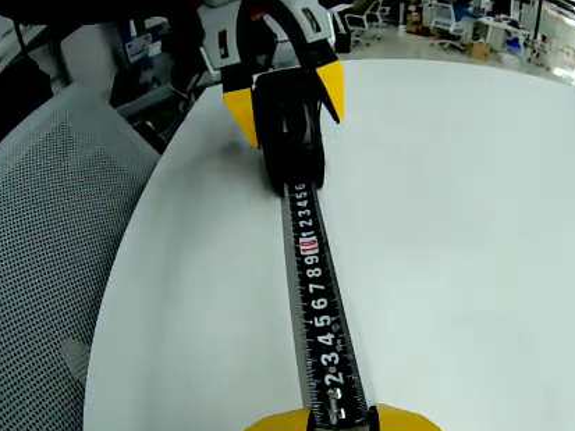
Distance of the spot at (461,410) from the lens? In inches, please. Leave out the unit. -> 3.8
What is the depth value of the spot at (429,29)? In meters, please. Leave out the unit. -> 3.380
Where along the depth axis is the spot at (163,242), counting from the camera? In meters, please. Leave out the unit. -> 0.219
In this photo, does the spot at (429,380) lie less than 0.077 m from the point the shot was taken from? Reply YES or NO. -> NO
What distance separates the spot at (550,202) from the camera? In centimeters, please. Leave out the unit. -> 18.0
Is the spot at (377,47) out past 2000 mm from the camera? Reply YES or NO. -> YES
